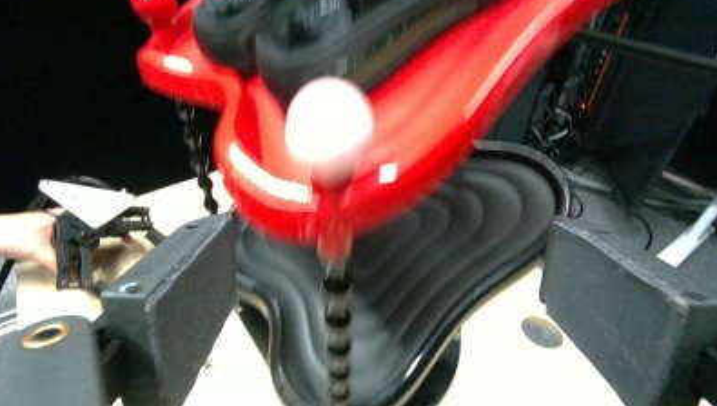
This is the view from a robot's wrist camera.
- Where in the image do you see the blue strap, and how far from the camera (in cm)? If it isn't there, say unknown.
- unknown
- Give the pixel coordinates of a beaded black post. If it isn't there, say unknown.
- (338, 341)
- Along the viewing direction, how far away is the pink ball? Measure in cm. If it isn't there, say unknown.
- Somewhere near 12.6 cm.
